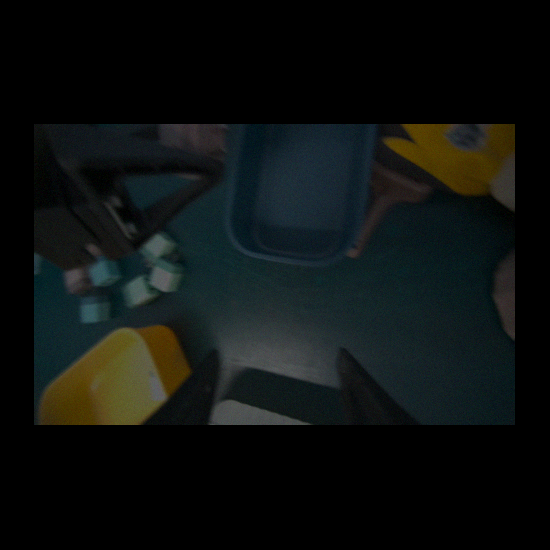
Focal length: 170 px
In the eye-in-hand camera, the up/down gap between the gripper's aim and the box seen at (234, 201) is 6.0 cm up.
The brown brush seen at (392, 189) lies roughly 25.6 cm from the fingertips.
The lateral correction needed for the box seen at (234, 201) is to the left.
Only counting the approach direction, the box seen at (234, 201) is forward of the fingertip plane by 17.5 cm.
